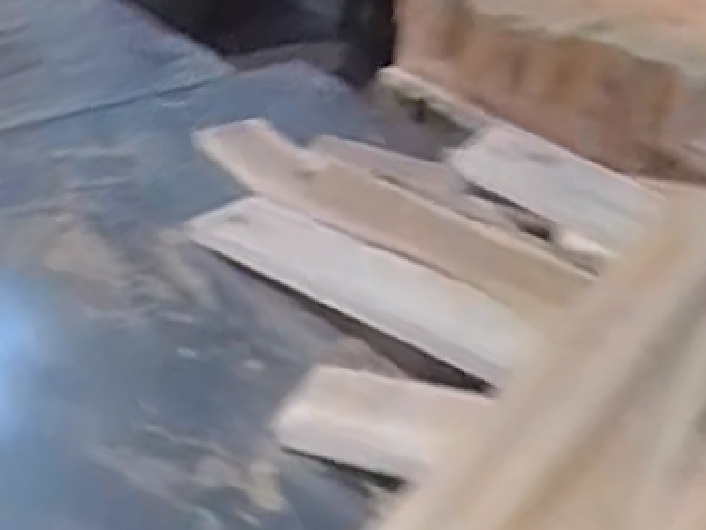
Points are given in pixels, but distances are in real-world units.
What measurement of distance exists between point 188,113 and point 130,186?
0.188 metres

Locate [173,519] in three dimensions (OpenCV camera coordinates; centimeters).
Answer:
(-12.2, 17.3, 71.8)

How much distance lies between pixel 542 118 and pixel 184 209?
0.445m

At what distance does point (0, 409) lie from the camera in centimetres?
78.5

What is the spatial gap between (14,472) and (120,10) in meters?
1.008

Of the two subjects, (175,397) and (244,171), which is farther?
(244,171)

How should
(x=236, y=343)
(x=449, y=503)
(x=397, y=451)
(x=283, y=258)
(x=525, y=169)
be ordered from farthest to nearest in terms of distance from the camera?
(x=525, y=169) → (x=283, y=258) → (x=236, y=343) → (x=397, y=451) → (x=449, y=503)

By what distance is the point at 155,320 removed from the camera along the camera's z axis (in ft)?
3.045

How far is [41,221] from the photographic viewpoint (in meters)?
1.046

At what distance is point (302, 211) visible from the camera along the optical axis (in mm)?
1056

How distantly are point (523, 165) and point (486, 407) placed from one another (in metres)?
0.435

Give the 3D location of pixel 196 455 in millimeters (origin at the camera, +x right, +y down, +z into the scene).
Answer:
(-114, 139, 774)

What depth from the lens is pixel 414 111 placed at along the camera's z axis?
1407 mm

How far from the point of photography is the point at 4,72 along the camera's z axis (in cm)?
138.2

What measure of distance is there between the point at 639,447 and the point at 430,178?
51.4 cm

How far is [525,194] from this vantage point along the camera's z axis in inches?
44.33

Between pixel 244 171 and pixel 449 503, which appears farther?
pixel 244 171

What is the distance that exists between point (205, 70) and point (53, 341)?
2.072ft

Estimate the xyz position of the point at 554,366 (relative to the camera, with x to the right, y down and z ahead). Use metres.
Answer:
(0.135, 0.069, 0.740)

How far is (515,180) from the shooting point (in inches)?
44.32

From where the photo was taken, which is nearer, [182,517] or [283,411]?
[182,517]

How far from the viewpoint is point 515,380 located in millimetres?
751

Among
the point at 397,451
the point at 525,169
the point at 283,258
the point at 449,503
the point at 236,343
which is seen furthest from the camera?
the point at 525,169
